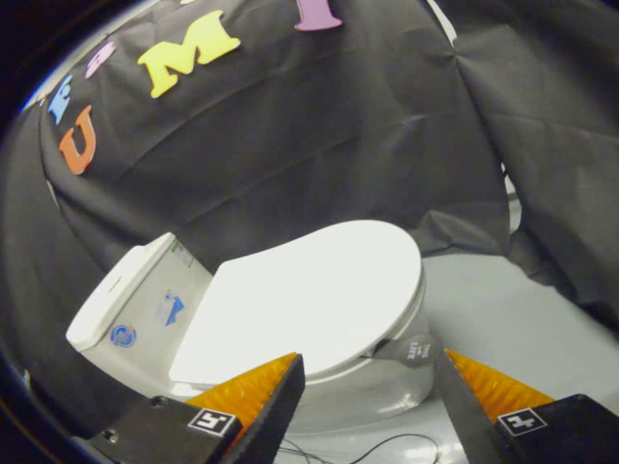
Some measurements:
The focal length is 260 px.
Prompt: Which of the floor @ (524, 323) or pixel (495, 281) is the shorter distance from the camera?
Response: floor @ (524, 323)

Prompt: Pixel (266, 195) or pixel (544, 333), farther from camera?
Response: pixel (266, 195)

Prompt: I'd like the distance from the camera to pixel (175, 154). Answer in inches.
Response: 38.8

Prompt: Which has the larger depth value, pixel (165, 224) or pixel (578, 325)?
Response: pixel (165, 224)

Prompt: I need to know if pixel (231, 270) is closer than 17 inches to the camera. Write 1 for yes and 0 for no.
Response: 0

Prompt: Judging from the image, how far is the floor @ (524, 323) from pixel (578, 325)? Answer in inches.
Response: 6.6

